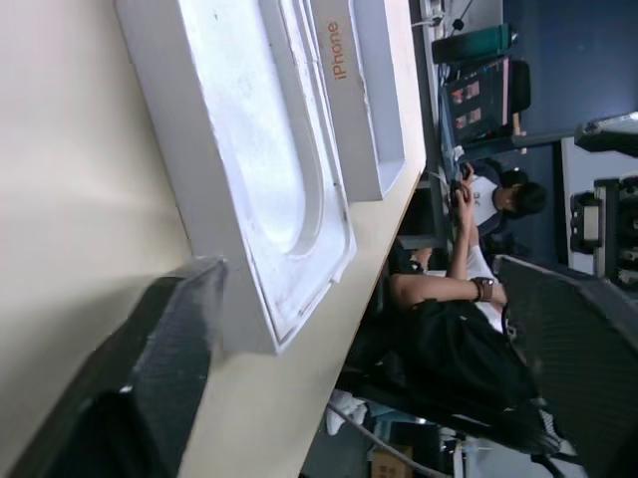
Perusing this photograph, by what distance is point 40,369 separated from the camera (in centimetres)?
7.7

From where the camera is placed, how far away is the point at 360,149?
9.49 inches

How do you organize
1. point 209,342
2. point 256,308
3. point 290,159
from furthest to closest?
point 290,159, point 256,308, point 209,342

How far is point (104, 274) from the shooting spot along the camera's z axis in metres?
0.090

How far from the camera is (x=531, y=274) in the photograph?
0.286ft

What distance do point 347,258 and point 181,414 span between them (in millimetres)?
132

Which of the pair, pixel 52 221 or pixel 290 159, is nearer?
pixel 52 221

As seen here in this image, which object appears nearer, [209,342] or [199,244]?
[209,342]

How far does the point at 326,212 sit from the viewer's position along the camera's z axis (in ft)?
0.580

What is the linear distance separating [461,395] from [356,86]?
0.847 m

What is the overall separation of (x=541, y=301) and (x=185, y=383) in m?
0.073

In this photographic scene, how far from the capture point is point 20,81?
0.247ft

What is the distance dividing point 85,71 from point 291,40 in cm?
9.2

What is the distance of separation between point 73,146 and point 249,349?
71mm

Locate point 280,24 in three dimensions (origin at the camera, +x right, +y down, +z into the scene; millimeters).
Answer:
(-15, -85, 153)

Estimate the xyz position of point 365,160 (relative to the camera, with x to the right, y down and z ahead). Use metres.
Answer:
(0.029, -0.050, 0.244)

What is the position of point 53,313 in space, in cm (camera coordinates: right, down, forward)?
(-5.4, 1.5, 8.0)

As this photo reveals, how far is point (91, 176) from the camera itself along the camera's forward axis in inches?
3.44

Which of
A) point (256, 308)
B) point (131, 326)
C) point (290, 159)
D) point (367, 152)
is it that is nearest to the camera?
point (131, 326)

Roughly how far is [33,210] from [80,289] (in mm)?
19

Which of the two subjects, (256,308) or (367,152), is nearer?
(256,308)

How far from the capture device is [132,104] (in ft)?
0.314

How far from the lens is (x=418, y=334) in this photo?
35.52 inches
